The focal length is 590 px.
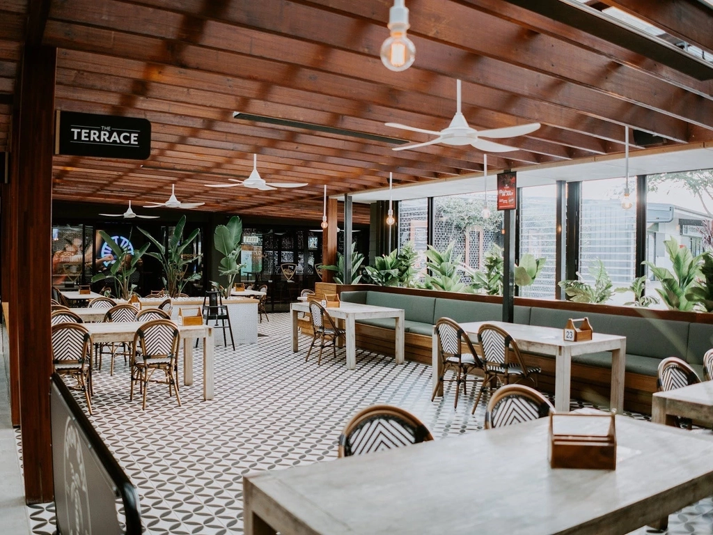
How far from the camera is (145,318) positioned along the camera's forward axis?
7.64 metres

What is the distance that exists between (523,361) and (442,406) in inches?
41.1

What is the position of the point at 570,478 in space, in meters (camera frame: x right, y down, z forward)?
(0.79, 0.78, 2.16)

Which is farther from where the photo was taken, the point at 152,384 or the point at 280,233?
the point at 280,233

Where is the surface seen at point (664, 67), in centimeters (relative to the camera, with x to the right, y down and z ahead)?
(227, -147, 432)

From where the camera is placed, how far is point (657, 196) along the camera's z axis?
904 centimetres

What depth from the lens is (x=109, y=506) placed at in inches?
41.0

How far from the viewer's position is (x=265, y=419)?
5746mm

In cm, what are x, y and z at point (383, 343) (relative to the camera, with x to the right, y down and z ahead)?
(44, 126, 970)

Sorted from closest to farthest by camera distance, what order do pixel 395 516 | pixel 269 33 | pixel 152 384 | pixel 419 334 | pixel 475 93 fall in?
pixel 395 516 → pixel 269 33 → pixel 475 93 → pixel 152 384 → pixel 419 334

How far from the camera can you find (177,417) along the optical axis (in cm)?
585

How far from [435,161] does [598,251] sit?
139 inches

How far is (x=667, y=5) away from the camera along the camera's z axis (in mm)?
3408

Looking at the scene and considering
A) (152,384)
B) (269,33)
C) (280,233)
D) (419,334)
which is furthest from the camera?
(280,233)

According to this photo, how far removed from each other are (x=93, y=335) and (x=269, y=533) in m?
4.82

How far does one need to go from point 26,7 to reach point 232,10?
1.11 m

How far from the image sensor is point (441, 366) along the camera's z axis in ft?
22.3

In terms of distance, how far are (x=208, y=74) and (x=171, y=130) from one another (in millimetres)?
1920

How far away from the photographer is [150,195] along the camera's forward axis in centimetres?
1249

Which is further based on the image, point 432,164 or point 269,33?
point 432,164

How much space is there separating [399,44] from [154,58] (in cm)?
228

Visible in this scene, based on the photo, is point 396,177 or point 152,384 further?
point 396,177

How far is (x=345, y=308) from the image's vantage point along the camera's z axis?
911 cm
